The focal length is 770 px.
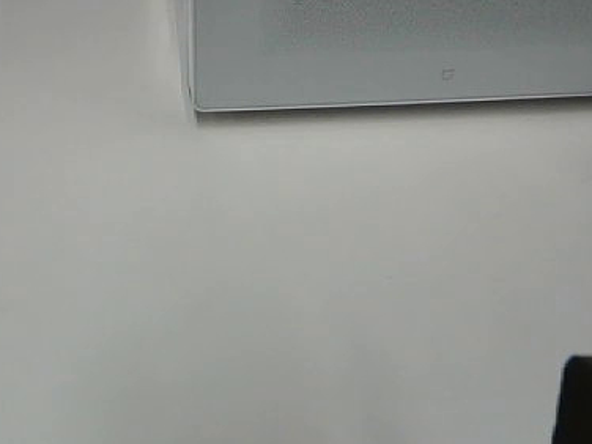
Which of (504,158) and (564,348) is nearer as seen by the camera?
(564,348)

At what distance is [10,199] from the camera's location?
0.477 m

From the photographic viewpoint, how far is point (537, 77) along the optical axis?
0.539 metres

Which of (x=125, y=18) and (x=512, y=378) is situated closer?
(x=512, y=378)

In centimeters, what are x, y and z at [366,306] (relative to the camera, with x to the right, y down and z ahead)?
(3.9, 4.7, 43.9)

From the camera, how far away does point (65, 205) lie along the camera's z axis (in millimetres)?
477

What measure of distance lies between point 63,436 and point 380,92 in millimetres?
298

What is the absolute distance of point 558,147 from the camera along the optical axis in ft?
1.776

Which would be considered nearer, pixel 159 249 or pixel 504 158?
pixel 159 249

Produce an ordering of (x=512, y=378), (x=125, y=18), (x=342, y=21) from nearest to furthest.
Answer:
(x=512, y=378)
(x=342, y=21)
(x=125, y=18)

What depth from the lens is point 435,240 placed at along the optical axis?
47.8 centimetres

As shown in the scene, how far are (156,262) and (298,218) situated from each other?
92 mm

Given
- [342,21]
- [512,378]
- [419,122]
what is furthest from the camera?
[419,122]

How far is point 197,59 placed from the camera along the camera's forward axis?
481 millimetres

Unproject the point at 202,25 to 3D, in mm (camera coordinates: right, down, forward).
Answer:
(-56, -117, 462)

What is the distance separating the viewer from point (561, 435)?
0.124 metres

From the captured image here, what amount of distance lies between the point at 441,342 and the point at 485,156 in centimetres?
15.7

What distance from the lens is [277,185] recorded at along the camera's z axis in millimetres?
499

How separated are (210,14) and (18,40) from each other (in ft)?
0.685

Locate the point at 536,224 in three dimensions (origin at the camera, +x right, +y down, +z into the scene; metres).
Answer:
(0.148, 0.001, 0.492)

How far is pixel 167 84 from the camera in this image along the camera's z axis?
561 millimetres

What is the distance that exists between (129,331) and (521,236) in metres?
0.242

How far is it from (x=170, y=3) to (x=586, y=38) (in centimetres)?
31.6
